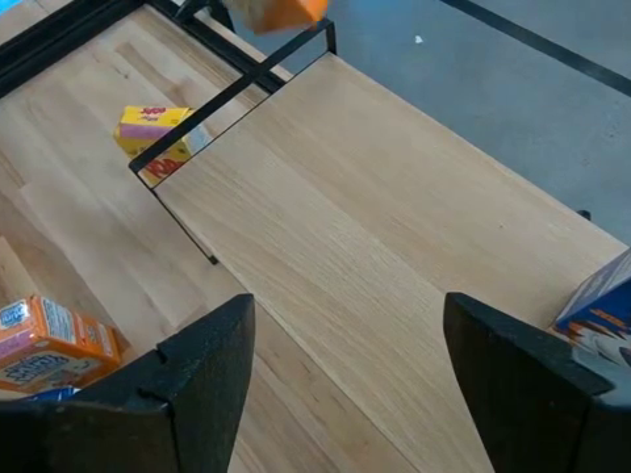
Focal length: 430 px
distant one of the spot at column 362, row 216, the spot at column 62, row 168 ... the spot at column 62, row 168
range delta the spot at column 9, row 376 minus the spot at column 480, row 381 ... 25.4 cm
depth at the spot at column 193, row 254 ... 47.5 cm
the spot at column 186, row 301 distance to camera ... 45.2 cm
the spot at column 9, row 376 distance from the spot at column 186, row 301 ... 16.2 cm
range to the spot at column 464, row 160 ... 31.8 cm
